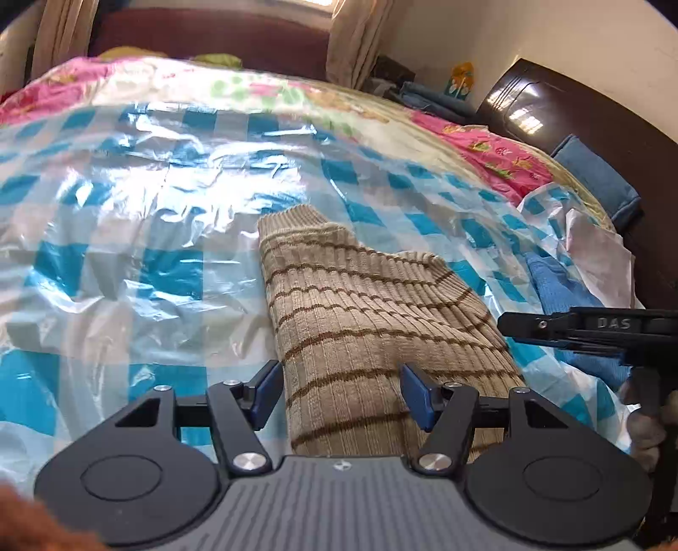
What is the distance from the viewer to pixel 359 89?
5.720ft

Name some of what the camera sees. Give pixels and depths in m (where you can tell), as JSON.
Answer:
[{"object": "small beige ribbed sweater", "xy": [365, 314], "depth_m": 0.214}, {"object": "dark headboard", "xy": [593, 119]}, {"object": "blue knitted garment", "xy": [559, 293], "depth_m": 0.424}, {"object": "floral bedspread", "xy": [487, 144], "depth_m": 0.903}, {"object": "blue-and-white checked plastic sheet", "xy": [127, 237], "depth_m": 0.233}]

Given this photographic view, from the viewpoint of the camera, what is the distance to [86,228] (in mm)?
215

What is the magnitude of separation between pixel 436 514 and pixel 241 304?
221 millimetres

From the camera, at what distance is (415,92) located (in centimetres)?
142.0

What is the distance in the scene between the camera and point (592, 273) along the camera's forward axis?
608 millimetres

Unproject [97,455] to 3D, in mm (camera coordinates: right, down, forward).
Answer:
(-56, 37, 49)

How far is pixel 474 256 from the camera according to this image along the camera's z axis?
0.441 meters

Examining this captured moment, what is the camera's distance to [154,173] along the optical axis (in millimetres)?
309

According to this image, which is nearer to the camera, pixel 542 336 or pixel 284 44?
pixel 542 336

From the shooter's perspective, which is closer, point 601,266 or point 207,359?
point 207,359

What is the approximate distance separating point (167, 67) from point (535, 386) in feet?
3.790

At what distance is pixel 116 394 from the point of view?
156 millimetres

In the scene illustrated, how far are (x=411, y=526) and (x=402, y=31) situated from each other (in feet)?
8.286

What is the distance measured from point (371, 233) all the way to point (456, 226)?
0.636ft

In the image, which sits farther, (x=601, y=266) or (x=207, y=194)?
(x=601, y=266)

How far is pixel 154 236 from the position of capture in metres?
0.248

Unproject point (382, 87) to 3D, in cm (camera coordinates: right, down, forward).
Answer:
(26.6, -133.5, 170.0)
